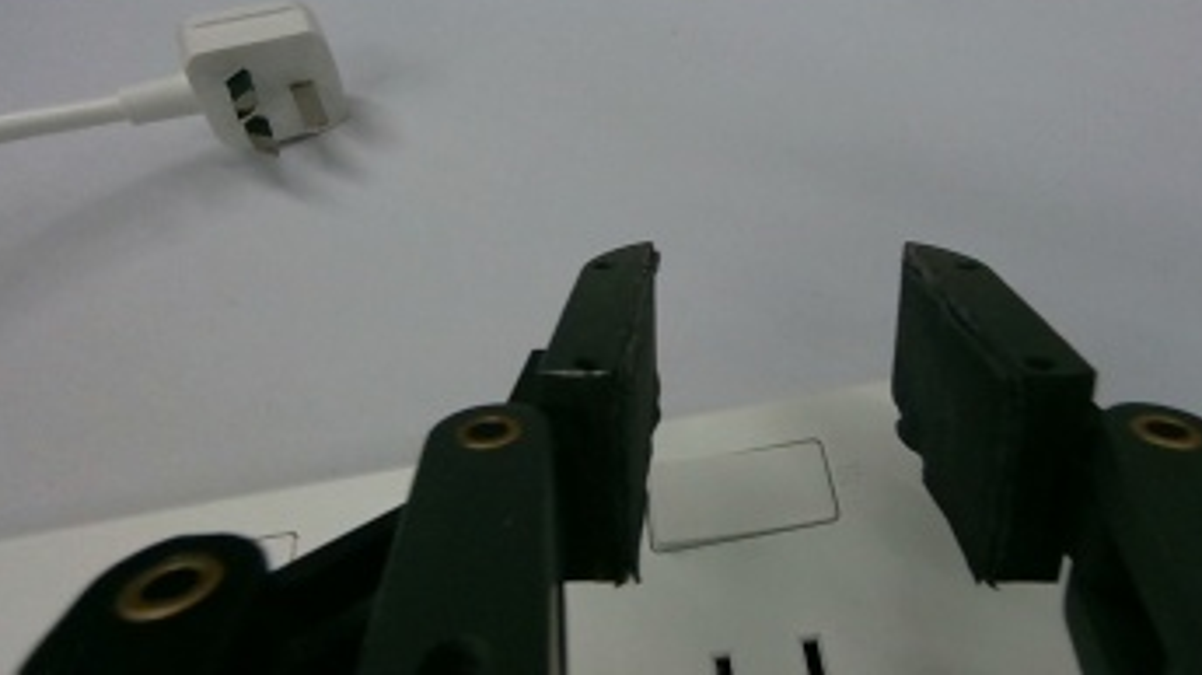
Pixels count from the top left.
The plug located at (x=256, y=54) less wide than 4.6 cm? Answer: yes
